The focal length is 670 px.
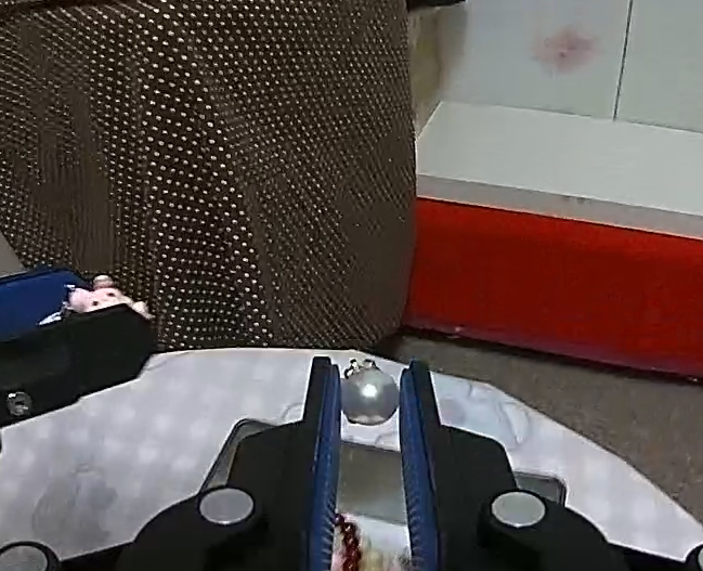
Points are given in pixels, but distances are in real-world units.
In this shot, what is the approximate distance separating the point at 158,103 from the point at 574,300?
800mm

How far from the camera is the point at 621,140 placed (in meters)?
1.183

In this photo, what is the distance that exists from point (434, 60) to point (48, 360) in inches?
50.38

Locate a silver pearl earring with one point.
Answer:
[367,393]

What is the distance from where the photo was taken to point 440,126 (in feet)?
4.160

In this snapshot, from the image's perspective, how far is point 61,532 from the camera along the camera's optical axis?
321 millimetres

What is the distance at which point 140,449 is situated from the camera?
0.364m

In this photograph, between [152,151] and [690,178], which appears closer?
[152,151]

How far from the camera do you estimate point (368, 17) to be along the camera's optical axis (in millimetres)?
844

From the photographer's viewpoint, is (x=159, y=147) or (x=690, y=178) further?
(x=690, y=178)

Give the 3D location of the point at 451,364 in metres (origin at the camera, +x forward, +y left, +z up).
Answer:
(1.311, -0.196, -0.158)

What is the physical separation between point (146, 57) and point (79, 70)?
0.371 ft

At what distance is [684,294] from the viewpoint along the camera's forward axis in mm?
1039

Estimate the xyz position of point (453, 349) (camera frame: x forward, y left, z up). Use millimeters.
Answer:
(1335, -204, -130)

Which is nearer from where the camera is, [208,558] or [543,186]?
[208,558]

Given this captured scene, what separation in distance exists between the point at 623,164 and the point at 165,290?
0.822 metres

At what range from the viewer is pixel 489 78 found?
1.298 metres

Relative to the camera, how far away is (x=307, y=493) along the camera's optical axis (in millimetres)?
88
